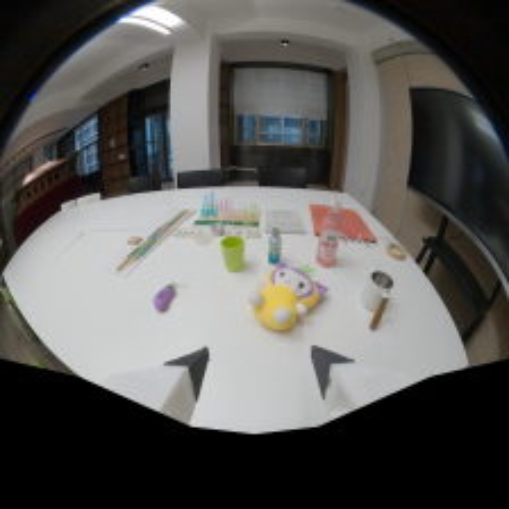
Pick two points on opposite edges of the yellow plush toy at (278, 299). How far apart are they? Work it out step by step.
Physical size ≈ 15.5 cm
Opposite edges: (257, 319), (307, 275)
Size in pixels = √((307 − 257)² + (319 − 275)²) = 67 px
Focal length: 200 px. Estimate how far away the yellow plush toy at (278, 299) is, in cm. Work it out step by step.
Distance = focal length × physical size / size in pixels = 200 × 15.5 / 67 = 46.3 cm
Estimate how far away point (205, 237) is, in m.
0.787
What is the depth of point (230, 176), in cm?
463.9
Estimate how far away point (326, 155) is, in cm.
431.5
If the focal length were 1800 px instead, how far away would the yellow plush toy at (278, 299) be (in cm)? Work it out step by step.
Distance = focal length × physical size / size in pixels = 1800 × 15.5 / 67 = 416.4 cm
